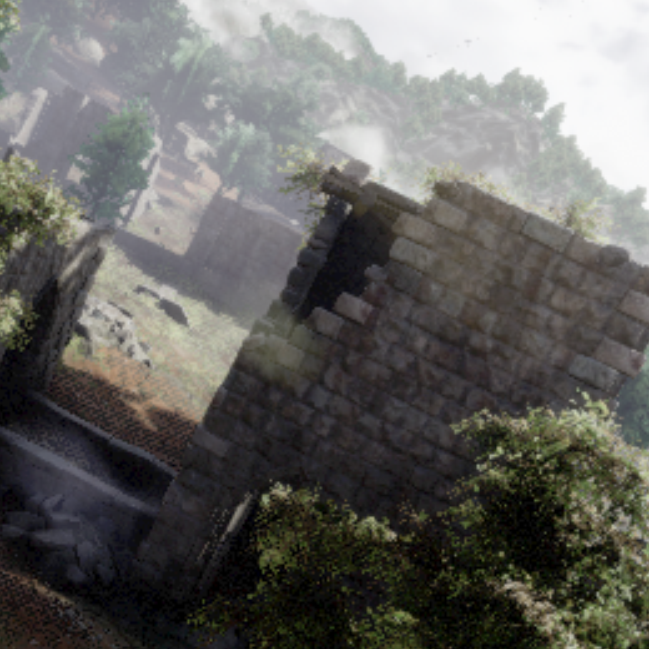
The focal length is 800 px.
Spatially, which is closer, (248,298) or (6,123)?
(248,298)

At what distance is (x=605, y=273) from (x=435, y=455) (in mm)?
4047

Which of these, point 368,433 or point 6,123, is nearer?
point 368,433

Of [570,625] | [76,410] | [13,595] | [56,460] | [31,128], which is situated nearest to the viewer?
[570,625]

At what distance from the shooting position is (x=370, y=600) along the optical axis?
14.6 metres

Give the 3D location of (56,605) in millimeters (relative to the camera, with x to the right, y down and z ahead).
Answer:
(-4643, 4865, 12830)

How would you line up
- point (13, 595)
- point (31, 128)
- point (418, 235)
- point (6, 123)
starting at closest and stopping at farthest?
point (13, 595) → point (418, 235) → point (31, 128) → point (6, 123)

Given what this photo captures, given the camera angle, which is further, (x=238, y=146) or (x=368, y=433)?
(x=238, y=146)

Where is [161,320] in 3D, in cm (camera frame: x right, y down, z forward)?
(-792, -9, 3727)

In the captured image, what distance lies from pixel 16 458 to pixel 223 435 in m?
4.81

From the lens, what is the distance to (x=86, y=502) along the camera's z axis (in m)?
15.8

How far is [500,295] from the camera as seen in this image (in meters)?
14.3

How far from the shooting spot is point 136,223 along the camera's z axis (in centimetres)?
5367

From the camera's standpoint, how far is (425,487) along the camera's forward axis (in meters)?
14.4

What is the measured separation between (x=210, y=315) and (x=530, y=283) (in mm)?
32291

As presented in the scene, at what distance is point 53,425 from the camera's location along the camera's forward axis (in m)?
18.9

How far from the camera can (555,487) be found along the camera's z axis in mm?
7308

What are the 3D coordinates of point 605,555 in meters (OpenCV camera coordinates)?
(2.50, 2.16, 7.75)

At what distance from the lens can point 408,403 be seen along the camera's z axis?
1442 cm

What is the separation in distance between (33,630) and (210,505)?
13.4 feet

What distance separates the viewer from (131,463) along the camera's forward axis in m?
19.0

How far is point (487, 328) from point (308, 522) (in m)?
6.66

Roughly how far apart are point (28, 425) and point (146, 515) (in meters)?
4.70
